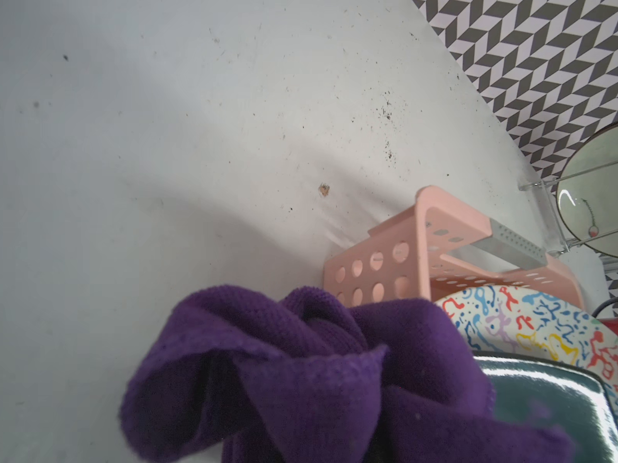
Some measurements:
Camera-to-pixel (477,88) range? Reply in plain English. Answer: Seen from the camera, pixel (477,88) lies at a depth of 0.468 m.
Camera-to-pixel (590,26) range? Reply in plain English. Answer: Seen from the camera, pixel (590,26) lies at a depth of 0.380 m.
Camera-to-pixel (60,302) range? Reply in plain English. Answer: Seen from the camera, pixel (60,302) lies at a depth of 0.096 m.
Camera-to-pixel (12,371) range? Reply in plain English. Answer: Seen from the camera, pixel (12,371) lies at a depth of 0.085 m.
